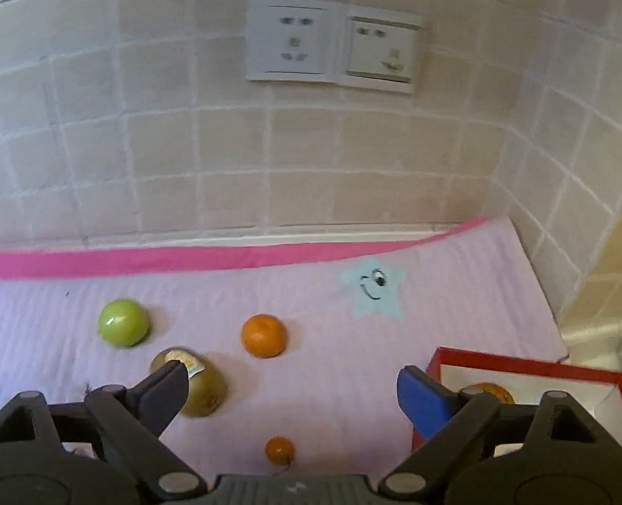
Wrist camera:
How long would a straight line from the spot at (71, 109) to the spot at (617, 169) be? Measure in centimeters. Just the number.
52.2

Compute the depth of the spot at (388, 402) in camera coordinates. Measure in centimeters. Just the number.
31.7

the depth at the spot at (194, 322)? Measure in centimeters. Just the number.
36.6

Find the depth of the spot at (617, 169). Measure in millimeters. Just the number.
265

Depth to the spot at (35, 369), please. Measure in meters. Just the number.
0.293

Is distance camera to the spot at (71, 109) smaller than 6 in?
no

